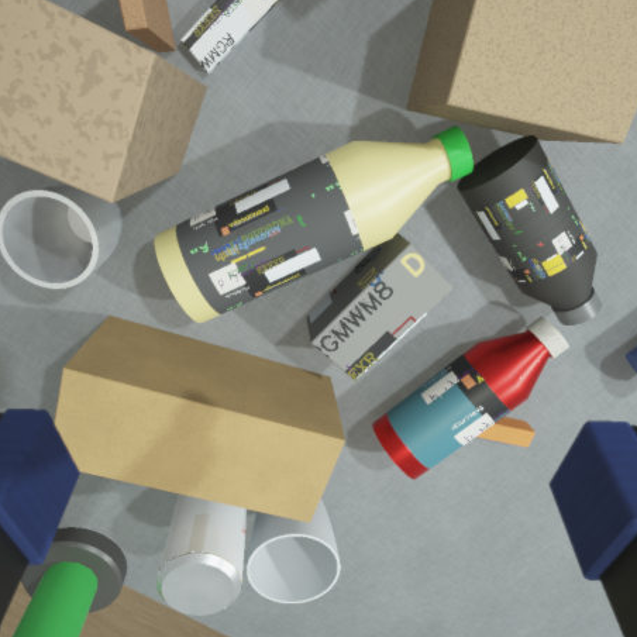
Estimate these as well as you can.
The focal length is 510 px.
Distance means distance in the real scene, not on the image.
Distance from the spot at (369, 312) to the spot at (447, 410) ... 10 cm
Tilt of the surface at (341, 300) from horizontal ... 89 deg
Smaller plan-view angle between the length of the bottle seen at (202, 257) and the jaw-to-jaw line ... 24 deg
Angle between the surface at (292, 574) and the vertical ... 4 deg
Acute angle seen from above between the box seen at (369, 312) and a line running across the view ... 46 deg
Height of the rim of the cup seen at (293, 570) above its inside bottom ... 9 cm
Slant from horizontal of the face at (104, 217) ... 88 deg
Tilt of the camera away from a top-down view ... 20 deg
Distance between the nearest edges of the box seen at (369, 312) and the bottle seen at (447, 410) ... 5 cm
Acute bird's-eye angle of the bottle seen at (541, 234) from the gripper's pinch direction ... 52 deg
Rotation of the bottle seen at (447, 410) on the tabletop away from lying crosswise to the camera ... 41 deg
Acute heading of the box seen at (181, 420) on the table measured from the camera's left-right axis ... 19 deg
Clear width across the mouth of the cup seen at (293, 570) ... 6 cm
